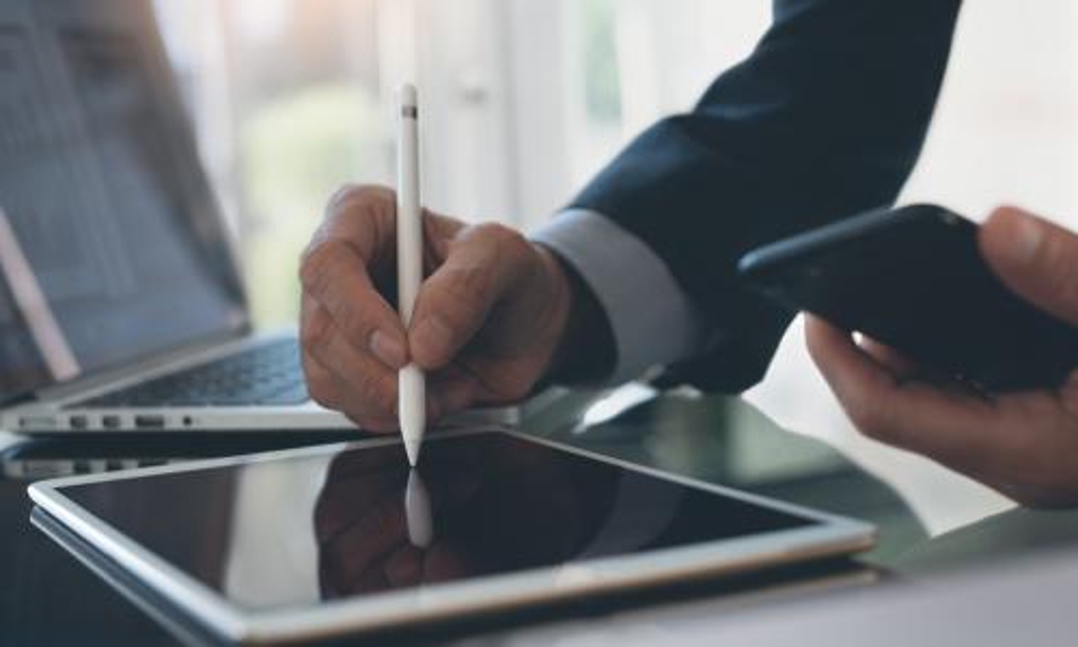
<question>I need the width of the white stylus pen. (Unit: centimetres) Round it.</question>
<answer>Looks like 1 cm.</answer>
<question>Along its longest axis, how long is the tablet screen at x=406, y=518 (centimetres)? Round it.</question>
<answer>I make the tablet screen at x=406, y=518 about 30 cm.</answer>
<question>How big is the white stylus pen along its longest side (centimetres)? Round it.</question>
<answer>I'd put the white stylus pen at 18 cm.</answer>
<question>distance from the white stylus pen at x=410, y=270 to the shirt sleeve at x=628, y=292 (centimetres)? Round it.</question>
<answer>Roughly 22 cm in a straight line.</answer>
